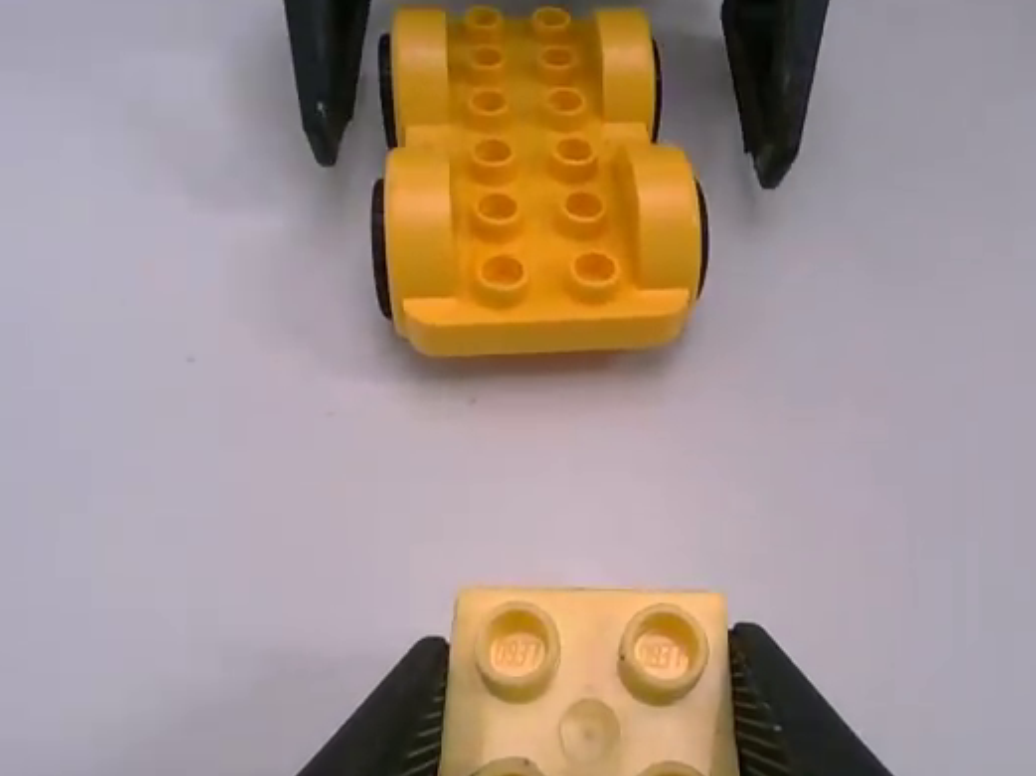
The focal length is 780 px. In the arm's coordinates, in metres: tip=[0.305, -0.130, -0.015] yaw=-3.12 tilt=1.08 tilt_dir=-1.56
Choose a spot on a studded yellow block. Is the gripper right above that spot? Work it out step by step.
Studded yellow block: at (589, 749)
Where the gripper would land: (589, 675)
Gap right in the picture ≈ 0.000 m
Gap up in the picture ≈ -0.010 m
Picture right, in the arm's axes = (cos(yaw), sin(yaw)) = (cos(-3.12), sin(-3.12)) = (-1.000, -0.022)
Picture up, in the arm's axes = (-sin(yaw), cos(yaw)) = (0.022, -1.000)
Move = gap right × picture right + gap up × picture up = 0.000 × (-1.000, -0.022) + (-0.010) × (0.022, -1.000) = (0.000, 0.010) m
Goal = tip + move = (0.305, -0.130) + (0.000, 0.010) = (0.305, -0.120) m
Length of the move = √(0.000² + 0.010²) = 0.010 m
Lined up (within 0.02 m)? 0.010 < 0.02, so yes
